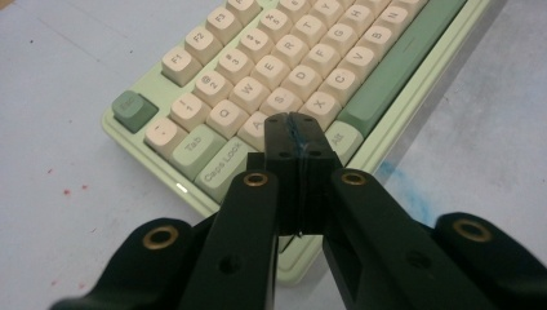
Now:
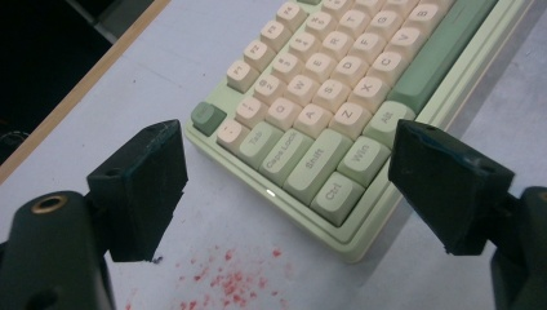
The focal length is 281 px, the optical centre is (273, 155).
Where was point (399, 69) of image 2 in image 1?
[351, 89]
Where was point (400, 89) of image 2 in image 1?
[351, 111]
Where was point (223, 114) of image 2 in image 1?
[155, 108]
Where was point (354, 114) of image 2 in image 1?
hidden
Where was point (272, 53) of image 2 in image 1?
[219, 46]
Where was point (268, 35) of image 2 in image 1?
[216, 24]
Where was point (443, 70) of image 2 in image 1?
[391, 97]
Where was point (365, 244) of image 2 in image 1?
[305, 270]
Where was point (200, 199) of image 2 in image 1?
[117, 205]
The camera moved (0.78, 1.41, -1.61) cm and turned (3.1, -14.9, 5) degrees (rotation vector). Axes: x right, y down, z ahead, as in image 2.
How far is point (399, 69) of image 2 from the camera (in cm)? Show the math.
In image 1: (351, 89)
Lens distortion: small
Without the rotation = (351, 89) rotated by (-3.1, 14.9, -5) degrees = (430, 88)
Parallax in x = 430 − 399 = 31 px
Pixels from centre = 430 − 273 = 157 px
Depth = (focal length × move right − pixels from centre × move ahead) ÷ parallax = (281 × 0.78 − 157 × (-1.61)) ÷ 31 = (219.18 − (-252.77)) ÷ 31 = 471.95 ÷ 31 = 15.2 cm
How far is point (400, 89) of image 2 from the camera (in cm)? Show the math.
In image 1: (351, 111)
Lens distortion: small
Without the rotation = (351, 111) rotated by (-3.1, 14.9, -5) degrees = (433, 112)
Parallax in x = 433 − 400 = 33 px
Pixels from centre = 433 − 273 = 160 px
Depth = (focal length × move right − pixels from centre × move ahead) ÷ parallax = (281 × 0.78 − 160 × (-1.61)) ÷ 33 = (219.18 − (-257.6)) ÷ 33 = 476.78 ÷ 33 = 14.4 cm
